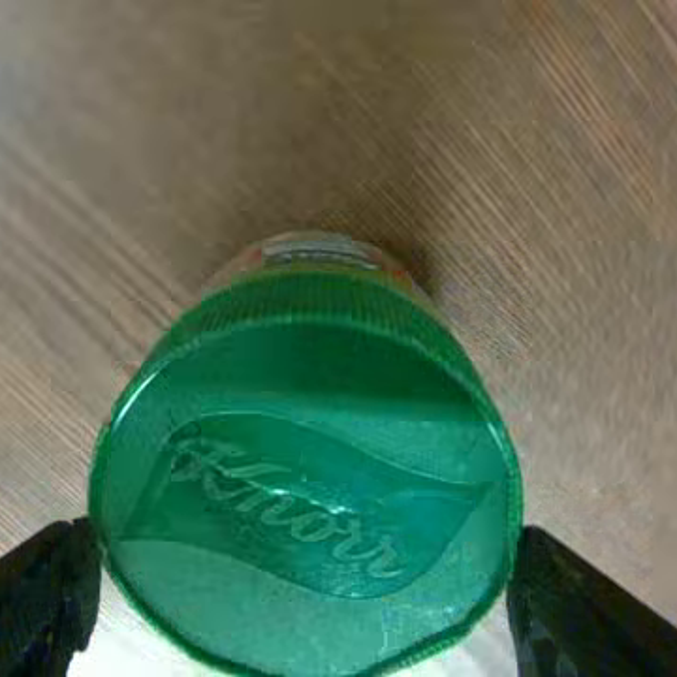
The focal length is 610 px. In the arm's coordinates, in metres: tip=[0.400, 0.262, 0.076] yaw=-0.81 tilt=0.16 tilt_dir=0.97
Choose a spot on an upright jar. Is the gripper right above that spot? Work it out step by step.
Upright jar: at (307, 499)
Where the gripper would land: (284, 560)
Gap right in the picture ≈ 0.003 m
Gap up in the picture ≈ 0.012 m
Picture right, in the arm's axes = (cos(yaw), sin(yaw)) = (cos(-0.81), sin(-0.81)) = (0.689, -0.724)
Picture up, in the arm's axes = (-sin(yaw), cos(yaw)) = (0.724, 0.689)
Move = gap right × picture right + gap up × picture up = 0.003 × (0.689, -0.724) + 0.012 × (0.724, 0.689) = (0.011, 0.006) m
Target = tip + move = (0.400, 0.262) + (0.011, 0.006) = (0.411, 0.268) m
Length of the move = √(0.011² + 0.006²) = 0.013 m
Lined up (within 0.02 m)? 0.013 < 0.02, so yes
